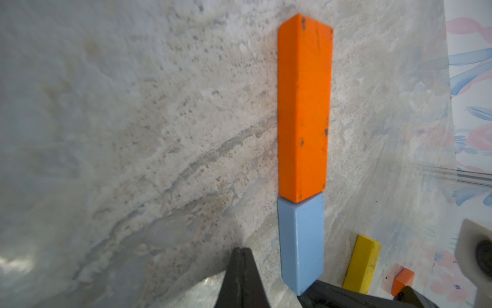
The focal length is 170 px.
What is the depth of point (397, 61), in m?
0.179
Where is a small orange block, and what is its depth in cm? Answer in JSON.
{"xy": [402, 278], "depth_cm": 30.5}
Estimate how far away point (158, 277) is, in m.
0.075
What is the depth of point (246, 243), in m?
0.100
